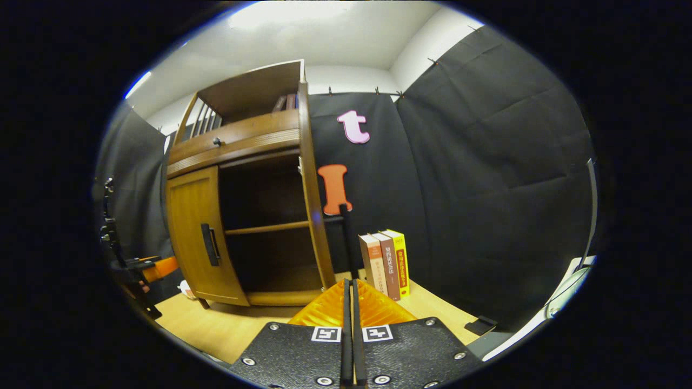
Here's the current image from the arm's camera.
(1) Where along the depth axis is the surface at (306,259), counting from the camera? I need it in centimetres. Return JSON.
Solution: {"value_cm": 80.9}
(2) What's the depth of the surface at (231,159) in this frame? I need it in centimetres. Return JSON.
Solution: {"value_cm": 44.2}
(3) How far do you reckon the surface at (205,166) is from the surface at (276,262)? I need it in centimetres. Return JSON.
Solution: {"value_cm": 63.3}
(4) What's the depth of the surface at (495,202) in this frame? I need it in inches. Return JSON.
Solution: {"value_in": 23.2}
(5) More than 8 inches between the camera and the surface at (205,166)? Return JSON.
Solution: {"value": true}
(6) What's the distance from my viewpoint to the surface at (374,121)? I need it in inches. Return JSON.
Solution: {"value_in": 43.6}
